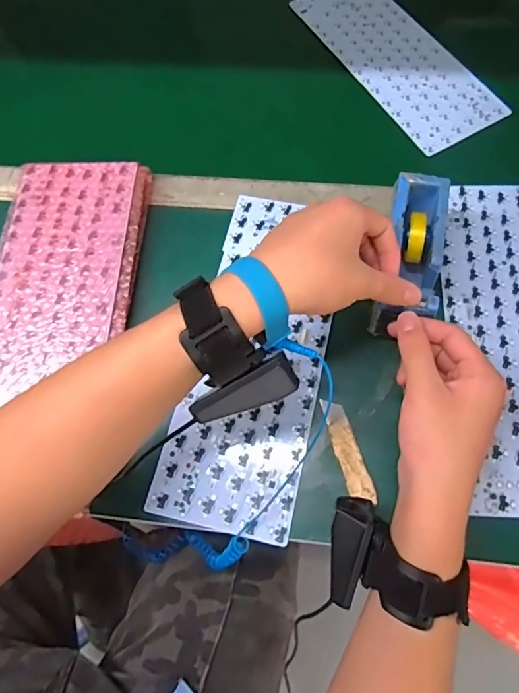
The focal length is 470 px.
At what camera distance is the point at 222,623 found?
49.8cm

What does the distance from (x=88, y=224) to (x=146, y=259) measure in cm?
6.5

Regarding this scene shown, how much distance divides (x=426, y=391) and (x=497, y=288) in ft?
0.559

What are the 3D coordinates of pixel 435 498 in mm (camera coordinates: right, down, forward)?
(117, 98, 318)

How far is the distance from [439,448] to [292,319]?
18.1cm

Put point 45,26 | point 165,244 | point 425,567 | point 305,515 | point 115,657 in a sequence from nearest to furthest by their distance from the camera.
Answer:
point 425,567
point 305,515
point 165,244
point 115,657
point 45,26

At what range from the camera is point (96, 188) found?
484 mm

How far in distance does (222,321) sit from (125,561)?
0.665 m

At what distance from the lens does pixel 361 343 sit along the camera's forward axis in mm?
430

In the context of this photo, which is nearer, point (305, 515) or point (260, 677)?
point (305, 515)

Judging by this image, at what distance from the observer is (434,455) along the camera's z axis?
12.64 inches

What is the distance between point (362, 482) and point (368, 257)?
183 mm

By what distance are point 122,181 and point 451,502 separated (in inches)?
16.44

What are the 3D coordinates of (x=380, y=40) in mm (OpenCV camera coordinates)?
(154, -390, 546)

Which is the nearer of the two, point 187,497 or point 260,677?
point 187,497

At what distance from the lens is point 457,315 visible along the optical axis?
0.427m

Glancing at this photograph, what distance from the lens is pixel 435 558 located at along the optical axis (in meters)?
0.315

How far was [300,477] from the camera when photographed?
40.9 centimetres

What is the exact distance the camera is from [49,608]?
0.586m

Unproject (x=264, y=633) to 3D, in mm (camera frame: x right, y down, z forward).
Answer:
(8, 282, 517)

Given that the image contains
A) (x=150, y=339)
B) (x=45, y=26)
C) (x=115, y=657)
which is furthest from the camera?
(x=45, y=26)

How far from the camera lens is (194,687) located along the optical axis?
0.480m

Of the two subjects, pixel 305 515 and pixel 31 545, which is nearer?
pixel 31 545
